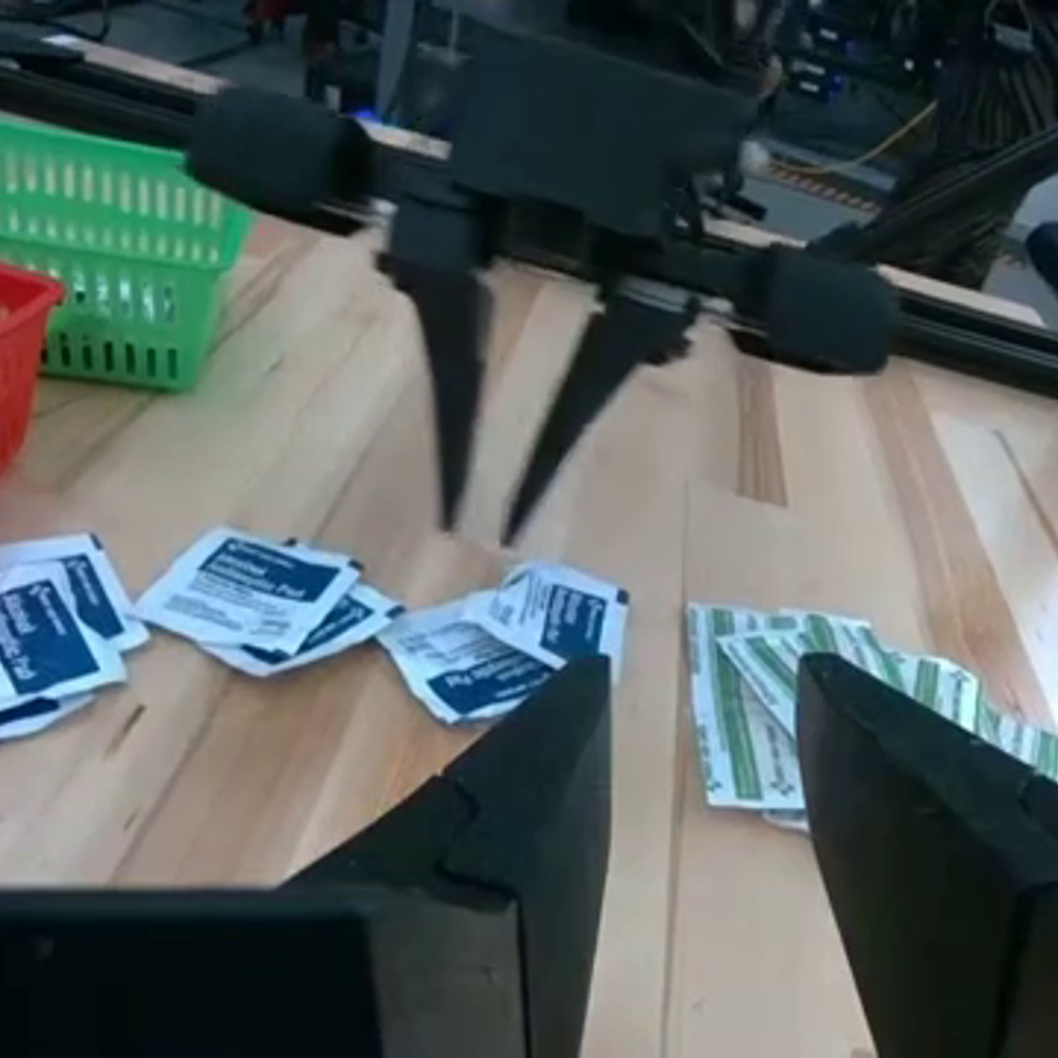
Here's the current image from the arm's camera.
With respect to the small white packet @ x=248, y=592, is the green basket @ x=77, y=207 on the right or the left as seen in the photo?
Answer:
left
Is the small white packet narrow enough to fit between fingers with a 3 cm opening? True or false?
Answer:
false
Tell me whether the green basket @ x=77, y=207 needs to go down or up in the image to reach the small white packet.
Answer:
down
